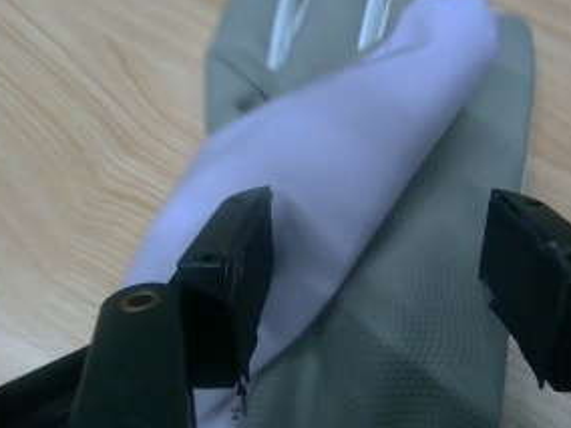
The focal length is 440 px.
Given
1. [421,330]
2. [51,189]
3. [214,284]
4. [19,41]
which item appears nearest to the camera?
[214,284]

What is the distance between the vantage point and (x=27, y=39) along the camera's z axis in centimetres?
19.3

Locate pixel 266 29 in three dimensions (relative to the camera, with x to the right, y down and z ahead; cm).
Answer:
(-0.7, -7.3, 17.2)

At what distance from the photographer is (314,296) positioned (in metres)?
0.095

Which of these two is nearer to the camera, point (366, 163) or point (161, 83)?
point (366, 163)

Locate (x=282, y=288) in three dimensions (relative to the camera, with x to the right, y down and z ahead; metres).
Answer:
(0.000, 0.016, 0.094)

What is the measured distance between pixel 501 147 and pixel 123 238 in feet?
0.403

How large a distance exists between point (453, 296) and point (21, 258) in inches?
5.39

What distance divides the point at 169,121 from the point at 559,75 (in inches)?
5.91

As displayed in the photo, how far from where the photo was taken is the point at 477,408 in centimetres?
8.7

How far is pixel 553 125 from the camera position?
0.484 ft

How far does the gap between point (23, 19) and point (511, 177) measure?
0.681 ft

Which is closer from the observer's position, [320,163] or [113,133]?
[320,163]

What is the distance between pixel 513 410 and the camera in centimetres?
11.5

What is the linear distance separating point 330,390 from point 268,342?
1.7 centimetres

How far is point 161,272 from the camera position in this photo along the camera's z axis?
10.0 cm

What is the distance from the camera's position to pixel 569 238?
2.67 inches

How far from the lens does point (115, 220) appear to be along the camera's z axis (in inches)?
6.09

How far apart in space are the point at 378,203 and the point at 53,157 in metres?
0.128

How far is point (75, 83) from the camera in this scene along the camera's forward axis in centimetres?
18.1

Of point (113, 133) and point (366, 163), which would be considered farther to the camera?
point (113, 133)

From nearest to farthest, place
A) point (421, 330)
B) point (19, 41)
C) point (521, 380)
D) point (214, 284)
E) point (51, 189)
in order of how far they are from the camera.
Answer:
point (214, 284) → point (421, 330) → point (521, 380) → point (51, 189) → point (19, 41)

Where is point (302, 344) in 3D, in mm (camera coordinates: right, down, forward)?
(4, 29, 97)
